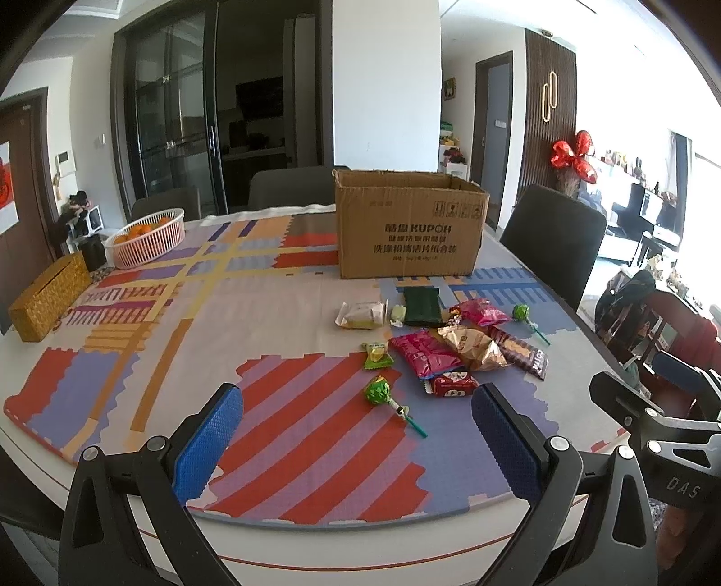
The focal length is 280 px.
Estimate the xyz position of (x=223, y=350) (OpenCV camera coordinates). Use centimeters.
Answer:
(-16.7, 5.4, 31.4)

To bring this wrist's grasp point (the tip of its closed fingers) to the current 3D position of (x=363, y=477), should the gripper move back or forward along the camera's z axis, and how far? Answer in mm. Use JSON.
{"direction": "forward", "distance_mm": 65}

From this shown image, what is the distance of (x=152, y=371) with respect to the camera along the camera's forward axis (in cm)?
27.6

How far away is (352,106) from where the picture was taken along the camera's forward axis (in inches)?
47.57

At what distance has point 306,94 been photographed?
4.165ft

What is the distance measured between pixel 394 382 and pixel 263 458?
151 millimetres

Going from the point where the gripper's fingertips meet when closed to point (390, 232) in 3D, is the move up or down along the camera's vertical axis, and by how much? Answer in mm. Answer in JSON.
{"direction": "up", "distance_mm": 144}

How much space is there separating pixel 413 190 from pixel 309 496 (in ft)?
1.237

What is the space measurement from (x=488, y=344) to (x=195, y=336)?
1.198 ft

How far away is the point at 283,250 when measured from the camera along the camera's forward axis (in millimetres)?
544

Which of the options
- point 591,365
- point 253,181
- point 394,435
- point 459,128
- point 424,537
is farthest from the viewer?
point 459,128

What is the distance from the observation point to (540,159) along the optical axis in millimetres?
1963

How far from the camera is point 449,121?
11.212ft

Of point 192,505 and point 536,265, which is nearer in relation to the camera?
point 192,505

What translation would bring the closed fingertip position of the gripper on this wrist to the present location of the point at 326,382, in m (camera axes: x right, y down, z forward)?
(-0.031, 0.044, 0.149)

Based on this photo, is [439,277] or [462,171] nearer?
[439,277]

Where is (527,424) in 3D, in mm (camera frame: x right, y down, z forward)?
(55, 38, 71)

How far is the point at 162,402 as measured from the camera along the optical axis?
242mm

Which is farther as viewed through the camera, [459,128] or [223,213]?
[459,128]

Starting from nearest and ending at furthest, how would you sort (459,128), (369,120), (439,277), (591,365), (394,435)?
(394,435)
(591,365)
(439,277)
(369,120)
(459,128)

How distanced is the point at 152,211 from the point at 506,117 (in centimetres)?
367.0

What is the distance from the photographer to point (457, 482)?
18.4cm

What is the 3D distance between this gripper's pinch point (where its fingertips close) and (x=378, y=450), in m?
0.126

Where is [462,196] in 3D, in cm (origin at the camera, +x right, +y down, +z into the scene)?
(15.4, -16.1, 36.4)

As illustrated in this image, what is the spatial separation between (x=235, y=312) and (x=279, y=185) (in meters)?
0.669

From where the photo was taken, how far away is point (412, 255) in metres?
0.423

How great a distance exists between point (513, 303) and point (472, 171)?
3.563 m
